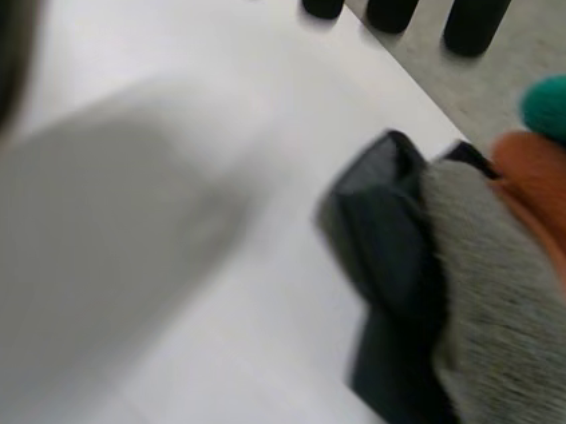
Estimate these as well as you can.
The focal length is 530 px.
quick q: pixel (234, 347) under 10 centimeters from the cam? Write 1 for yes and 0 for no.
0
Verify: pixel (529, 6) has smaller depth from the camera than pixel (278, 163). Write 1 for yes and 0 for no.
0
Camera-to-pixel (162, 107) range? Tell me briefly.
30.2 centimeters, roughly.
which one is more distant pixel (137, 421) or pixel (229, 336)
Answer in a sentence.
Pixel (229, 336) is more distant.
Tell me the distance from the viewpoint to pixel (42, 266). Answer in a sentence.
It's about 20.8 centimeters away.
